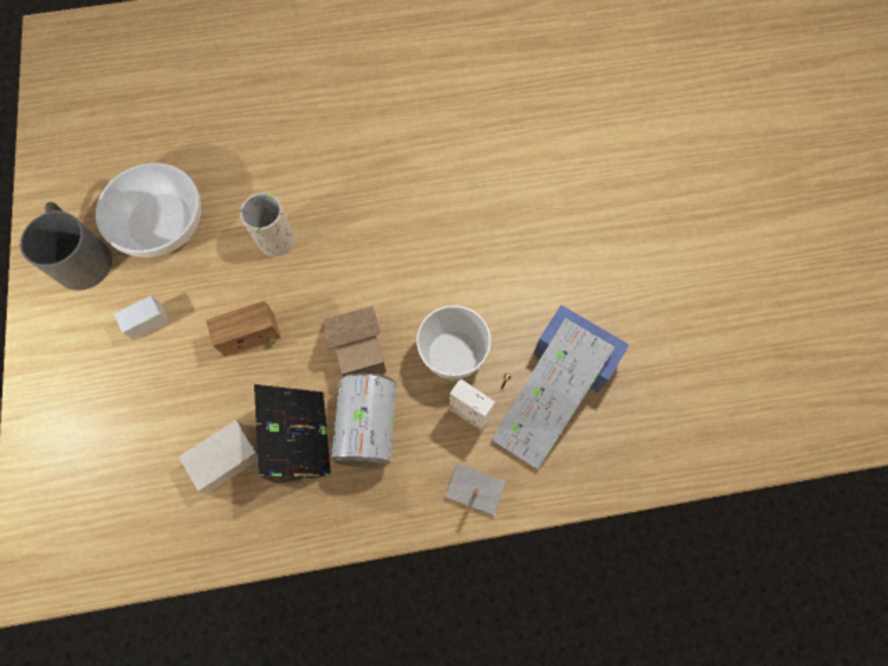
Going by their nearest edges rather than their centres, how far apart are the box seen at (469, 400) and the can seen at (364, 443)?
~7.1 cm
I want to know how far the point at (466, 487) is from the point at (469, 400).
~12.5 cm
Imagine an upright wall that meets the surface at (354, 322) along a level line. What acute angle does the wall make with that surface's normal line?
~49 deg
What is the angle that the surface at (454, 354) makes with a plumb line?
~90 deg
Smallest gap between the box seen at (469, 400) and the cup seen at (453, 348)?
~1.0 cm
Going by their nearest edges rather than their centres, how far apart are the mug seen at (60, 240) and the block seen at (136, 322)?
~7.7 cm
